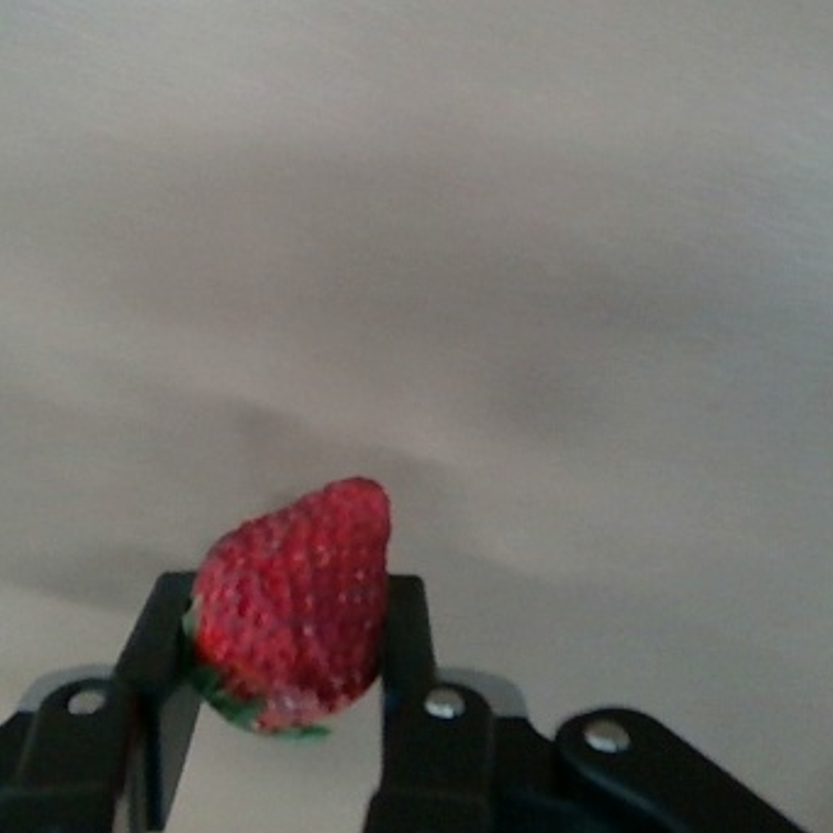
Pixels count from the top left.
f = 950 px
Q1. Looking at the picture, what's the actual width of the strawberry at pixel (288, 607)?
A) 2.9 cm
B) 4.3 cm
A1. A)

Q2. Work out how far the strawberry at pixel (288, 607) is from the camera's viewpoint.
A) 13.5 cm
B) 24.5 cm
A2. A)

